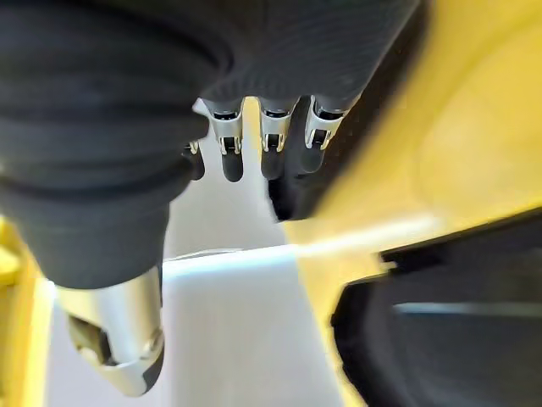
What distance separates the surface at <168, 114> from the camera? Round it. 6 cm
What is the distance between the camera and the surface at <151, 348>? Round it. 11 cm
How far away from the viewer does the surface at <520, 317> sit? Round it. 17 cm
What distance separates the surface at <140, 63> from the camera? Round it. 5 cm
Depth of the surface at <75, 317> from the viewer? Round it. 8 cm
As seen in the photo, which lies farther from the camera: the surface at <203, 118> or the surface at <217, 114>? The surface at <217, 114>
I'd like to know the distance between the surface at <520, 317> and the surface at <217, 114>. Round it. 24 cm
